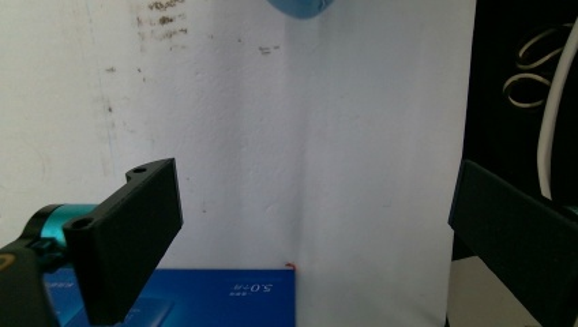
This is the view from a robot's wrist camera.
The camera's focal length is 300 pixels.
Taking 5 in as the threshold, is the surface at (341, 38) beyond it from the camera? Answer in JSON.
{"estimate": true}

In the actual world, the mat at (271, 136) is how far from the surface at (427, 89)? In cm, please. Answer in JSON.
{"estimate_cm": 13.0}

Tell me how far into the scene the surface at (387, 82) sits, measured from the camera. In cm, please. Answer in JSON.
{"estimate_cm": 23.4}

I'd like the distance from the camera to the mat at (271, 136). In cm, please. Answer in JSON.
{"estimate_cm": 24.3}

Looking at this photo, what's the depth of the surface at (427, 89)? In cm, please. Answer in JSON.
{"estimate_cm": 23.5}

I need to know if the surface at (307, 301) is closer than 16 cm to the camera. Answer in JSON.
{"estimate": false}

